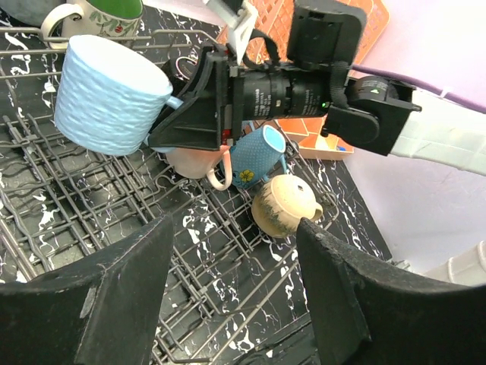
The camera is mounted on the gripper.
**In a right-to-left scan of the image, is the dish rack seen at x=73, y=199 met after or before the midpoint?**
after

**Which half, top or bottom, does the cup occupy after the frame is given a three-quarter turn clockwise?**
bottom

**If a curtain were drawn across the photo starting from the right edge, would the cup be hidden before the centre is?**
no

